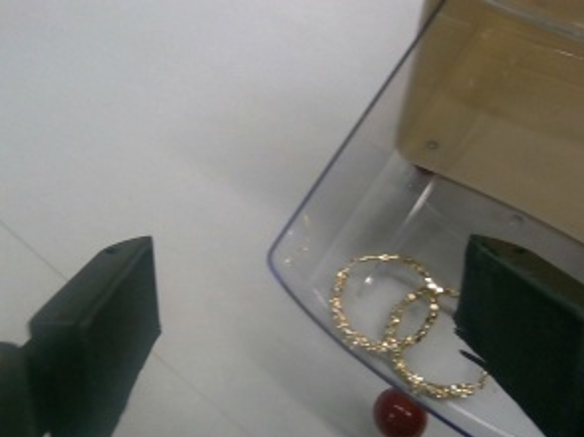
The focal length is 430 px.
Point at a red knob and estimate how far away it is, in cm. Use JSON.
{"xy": [400, 416], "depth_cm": 13.6}
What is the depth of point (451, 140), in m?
0.20
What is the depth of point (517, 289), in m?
0.08
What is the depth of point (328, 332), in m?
0.18
